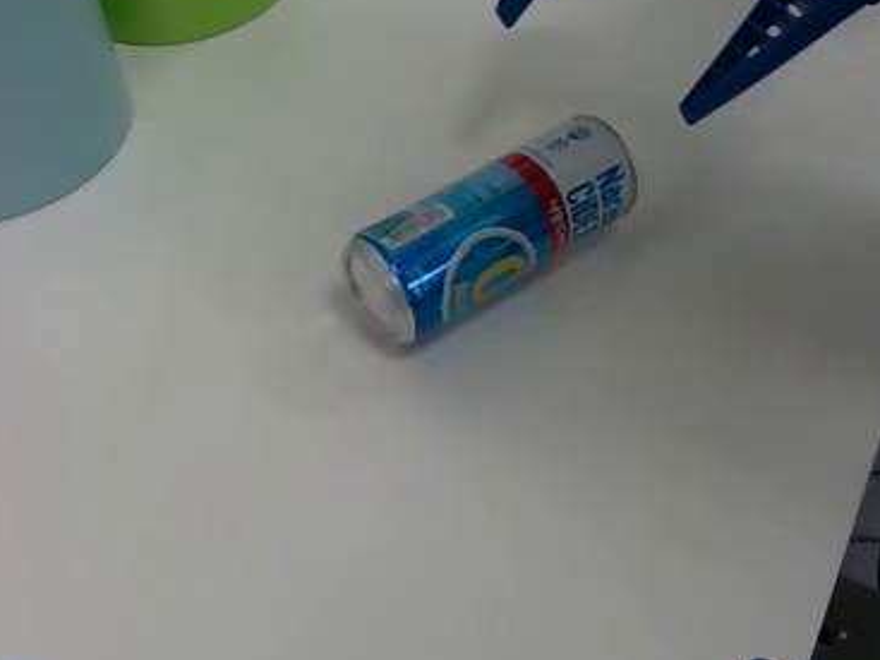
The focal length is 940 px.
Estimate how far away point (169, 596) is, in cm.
36.5
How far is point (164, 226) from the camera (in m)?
0.479
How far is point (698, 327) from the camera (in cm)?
42.0
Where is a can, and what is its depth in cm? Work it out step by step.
Location: (435, 262)
Edges: (359, 302), (630, 158)
Size in the image = sqrt((630 - 359)**2 + (302 - 158)**2) = 307 px
True size ~ 13.8 cm
Distance from the camera = focal length * true size / size in the image = 940 * 13.8 / 307 = 42.3 cm
